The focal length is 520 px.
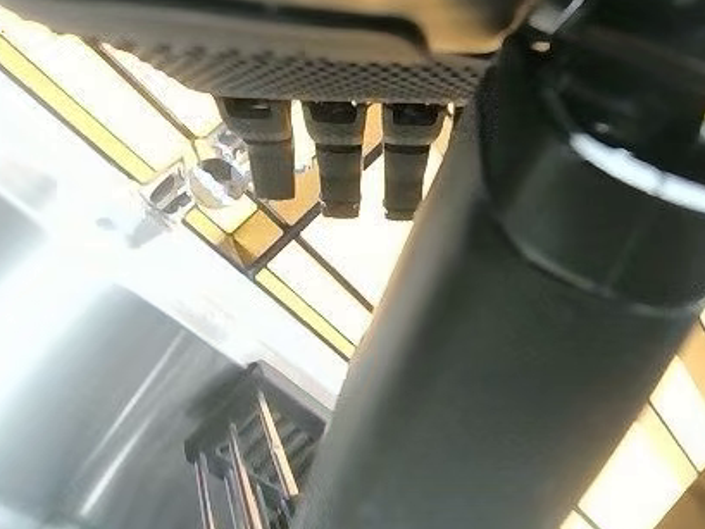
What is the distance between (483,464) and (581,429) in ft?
0.04

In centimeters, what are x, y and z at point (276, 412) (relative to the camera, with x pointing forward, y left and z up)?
(46.3, 6.3, -12.6)

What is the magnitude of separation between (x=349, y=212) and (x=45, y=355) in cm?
34.0

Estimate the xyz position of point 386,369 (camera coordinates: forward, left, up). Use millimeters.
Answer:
(64, -4, -13)

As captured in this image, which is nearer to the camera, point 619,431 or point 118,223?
point 619,431

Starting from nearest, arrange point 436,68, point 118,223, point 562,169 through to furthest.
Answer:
point 562,169 < point 436,68 < point 118,223

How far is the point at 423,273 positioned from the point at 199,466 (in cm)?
41.5

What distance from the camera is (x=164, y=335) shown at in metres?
0.43

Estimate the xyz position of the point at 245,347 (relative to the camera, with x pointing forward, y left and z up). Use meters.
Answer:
(0.467, 0.090, -0.071)

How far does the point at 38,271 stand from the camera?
38.7 centimetres

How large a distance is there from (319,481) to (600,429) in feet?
0.14

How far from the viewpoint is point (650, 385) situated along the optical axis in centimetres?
5.9

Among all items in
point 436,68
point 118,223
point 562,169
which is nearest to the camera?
point 562,169

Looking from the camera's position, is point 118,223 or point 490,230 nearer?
point 490,230

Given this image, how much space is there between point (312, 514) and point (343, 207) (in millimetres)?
91

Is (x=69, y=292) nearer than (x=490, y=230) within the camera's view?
No

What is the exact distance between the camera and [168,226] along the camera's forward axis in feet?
1.38

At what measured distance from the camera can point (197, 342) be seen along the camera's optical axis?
1.468ft

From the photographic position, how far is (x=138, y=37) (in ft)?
0.23

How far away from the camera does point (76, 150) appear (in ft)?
1.32

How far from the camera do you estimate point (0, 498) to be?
435 mm

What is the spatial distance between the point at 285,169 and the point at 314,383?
38.7 cm

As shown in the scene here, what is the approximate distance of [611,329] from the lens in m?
0.05
